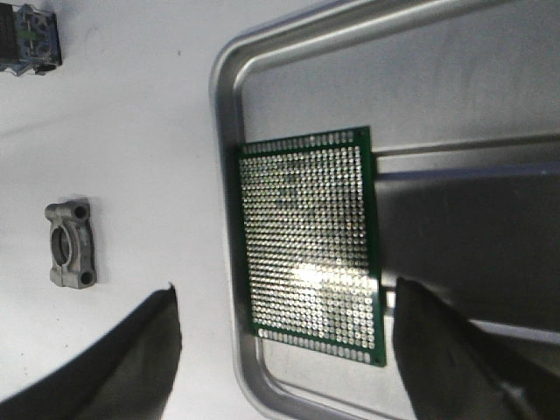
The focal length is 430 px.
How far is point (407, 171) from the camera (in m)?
0.13
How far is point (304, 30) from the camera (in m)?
0.14
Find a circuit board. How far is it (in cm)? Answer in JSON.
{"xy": [310, 213], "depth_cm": 15.4}
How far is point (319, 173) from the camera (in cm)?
15.0
